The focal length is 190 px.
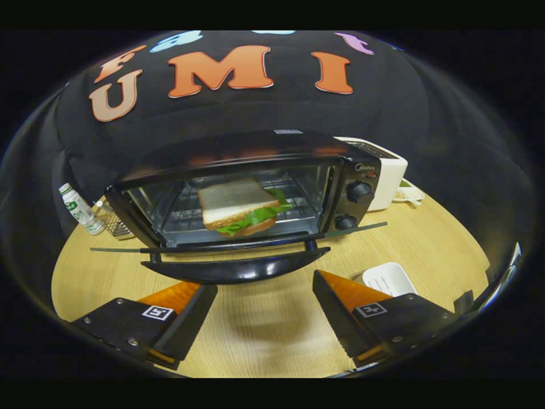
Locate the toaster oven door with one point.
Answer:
(237, 245)

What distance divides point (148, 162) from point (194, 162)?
0.336 feet

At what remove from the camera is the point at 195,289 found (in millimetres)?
111

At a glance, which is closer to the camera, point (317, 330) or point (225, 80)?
point (317, 330)

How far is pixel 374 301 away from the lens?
84 millimetres

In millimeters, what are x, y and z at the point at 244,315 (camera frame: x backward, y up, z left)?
(-203, -169, 35)

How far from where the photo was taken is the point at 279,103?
22.21 inches

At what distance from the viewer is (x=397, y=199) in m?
0.397

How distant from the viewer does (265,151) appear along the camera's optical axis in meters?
0.211

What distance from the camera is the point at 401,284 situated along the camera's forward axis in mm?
190

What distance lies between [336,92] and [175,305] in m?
0.774

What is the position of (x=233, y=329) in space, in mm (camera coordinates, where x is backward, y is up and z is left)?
(-185, -185, 49)

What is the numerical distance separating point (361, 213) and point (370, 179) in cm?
6.9

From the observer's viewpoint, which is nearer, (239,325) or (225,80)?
(239,325)

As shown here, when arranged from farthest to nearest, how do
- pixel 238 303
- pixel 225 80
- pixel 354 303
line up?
pixel 225 80, pixel 238 303, pixel 354 303

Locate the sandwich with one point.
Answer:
(242, 207)

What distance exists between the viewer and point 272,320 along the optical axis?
0.197 meters

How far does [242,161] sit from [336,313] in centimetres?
17.1

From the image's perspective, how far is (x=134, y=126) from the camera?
52.5 centimetres
